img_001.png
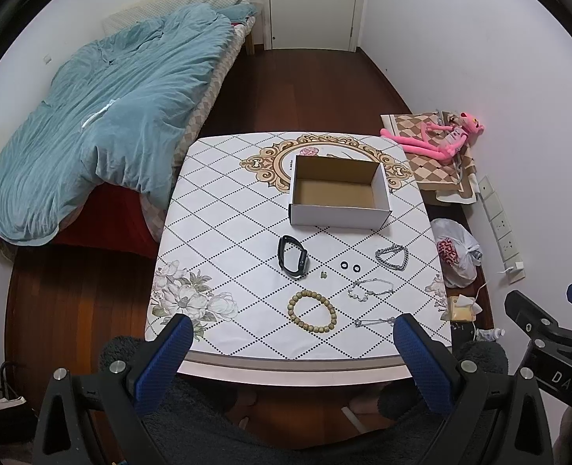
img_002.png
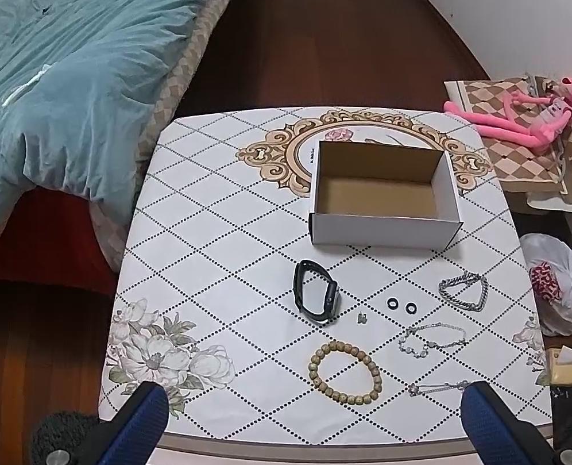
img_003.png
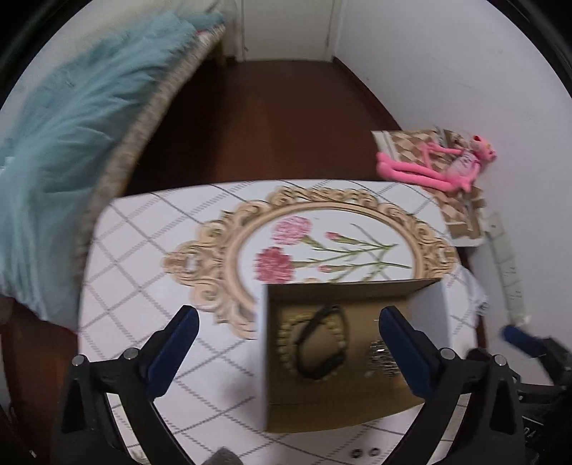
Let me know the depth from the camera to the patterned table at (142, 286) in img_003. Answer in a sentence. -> Relative to the camera, the patterned table at (142, 286) in img_003 sits at a depth of 22.4 cm.
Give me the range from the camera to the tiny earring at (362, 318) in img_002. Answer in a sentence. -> The distance between the lens and the tiny earring at (362, 318) in img_002 is 39.5 cm.
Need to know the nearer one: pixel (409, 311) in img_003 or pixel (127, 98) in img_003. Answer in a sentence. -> Of pixel (409, 311) in img_003 and pixel (127, 98) in img_003, nearest the camera position is pixel (409, 311) in img_003.
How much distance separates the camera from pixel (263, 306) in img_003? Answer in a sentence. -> The depth of pixel (263, 306) in img_003 is 15.8 cm.
